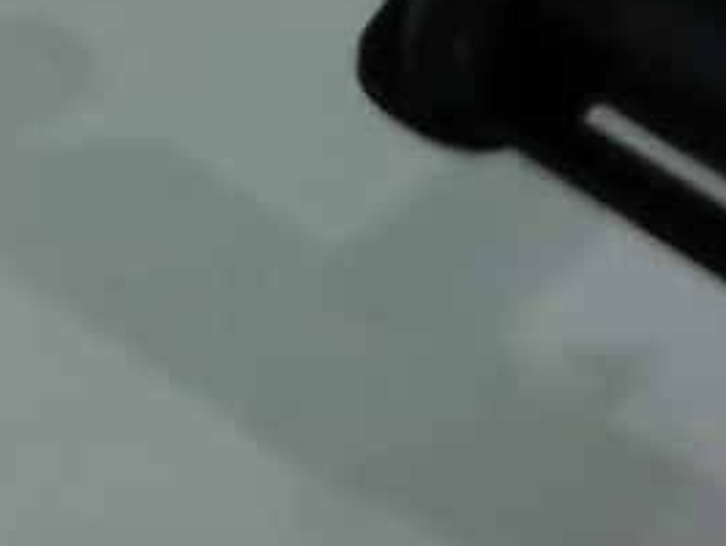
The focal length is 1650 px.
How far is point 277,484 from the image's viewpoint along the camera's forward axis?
0.367 meters

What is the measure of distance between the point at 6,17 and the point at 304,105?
9.8cm

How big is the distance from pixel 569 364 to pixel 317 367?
0.060 m

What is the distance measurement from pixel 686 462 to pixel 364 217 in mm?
108

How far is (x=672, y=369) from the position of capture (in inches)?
15.75

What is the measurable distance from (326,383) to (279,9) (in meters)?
0.155

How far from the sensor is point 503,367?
0.397m

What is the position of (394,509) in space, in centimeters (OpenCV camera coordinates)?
(0.7, 5.2, 36.3)

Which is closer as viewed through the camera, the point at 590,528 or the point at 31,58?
the point at 590,528

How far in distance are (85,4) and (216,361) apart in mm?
157

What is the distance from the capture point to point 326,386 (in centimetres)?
39.0

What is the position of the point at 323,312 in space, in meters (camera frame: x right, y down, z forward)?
(-0.010, 0.010, 0.408)

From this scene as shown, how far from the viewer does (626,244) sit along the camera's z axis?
431 mm

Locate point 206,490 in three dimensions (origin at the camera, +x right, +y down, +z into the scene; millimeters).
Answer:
(-35, 48, 364)

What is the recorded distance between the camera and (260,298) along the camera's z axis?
41.0cm

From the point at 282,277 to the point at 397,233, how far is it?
0.113 feet

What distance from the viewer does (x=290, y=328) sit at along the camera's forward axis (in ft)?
1.321

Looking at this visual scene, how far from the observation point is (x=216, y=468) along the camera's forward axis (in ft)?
1.211

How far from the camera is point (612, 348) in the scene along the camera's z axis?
15.91 inches
